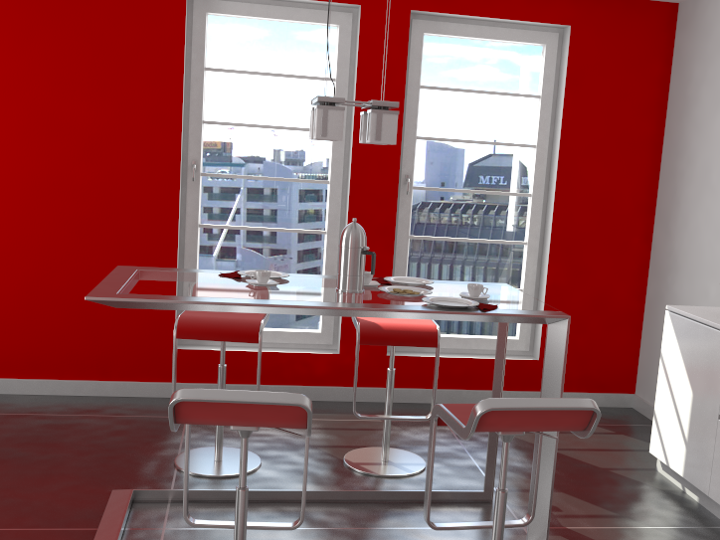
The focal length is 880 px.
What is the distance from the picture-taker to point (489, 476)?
3.99 metres

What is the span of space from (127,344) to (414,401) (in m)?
1.79

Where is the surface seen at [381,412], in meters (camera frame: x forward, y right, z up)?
(5.33, 0.13, -0.86)

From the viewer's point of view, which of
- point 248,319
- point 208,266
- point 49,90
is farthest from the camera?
point 208,266

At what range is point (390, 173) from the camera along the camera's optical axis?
212 inches

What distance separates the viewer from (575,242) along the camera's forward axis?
559 cm

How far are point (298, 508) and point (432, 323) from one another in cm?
110

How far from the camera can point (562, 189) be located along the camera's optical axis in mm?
5531

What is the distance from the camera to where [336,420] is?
16.8ft

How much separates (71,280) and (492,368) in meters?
2.64

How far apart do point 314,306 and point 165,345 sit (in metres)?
2.51

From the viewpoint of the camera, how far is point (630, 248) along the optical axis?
565cm

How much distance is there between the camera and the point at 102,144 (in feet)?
16.8

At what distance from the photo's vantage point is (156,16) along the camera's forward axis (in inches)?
200

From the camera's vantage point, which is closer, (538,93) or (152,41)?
(152,41)

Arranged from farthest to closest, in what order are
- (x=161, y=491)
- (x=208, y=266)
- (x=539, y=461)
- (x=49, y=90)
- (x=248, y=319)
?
(x=208, y=266) > (x=49, y=90) > (x=248, y=319) > (x=161, y=491) > (x=539, y=461)

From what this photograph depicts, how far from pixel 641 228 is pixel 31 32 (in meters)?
3.85

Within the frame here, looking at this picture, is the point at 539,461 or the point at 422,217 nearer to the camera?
the point at 539,461

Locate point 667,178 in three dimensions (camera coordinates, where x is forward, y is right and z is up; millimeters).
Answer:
(5497, 1934, 575)

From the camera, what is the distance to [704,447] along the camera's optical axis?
4.03m

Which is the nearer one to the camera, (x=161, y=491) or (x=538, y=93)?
(x=161, y=491)

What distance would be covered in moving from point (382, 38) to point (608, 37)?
55.7 inches

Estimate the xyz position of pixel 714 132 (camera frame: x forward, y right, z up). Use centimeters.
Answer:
(497, 202, 78)
